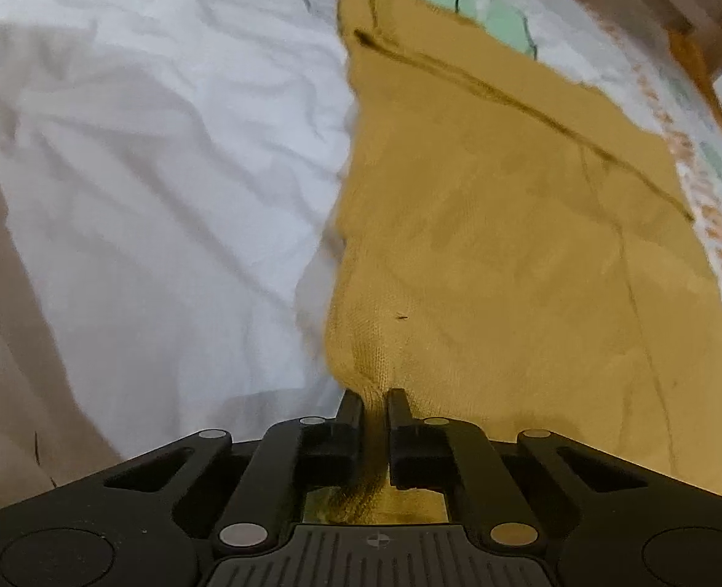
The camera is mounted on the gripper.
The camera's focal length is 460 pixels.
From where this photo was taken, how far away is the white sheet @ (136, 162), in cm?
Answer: It's about 17 centimeters away.
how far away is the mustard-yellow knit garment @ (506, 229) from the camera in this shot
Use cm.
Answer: The camera is 24 centimeters from the mustard-yellow knit garment @ (506, 229).
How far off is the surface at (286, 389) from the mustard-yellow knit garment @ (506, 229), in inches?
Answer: The distance is about 6 inches.
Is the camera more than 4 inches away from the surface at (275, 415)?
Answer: Yes.
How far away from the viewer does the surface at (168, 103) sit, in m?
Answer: The camera is 0.19 meters from the surface at (168, 103).
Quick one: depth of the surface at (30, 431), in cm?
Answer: 10 centimeters.
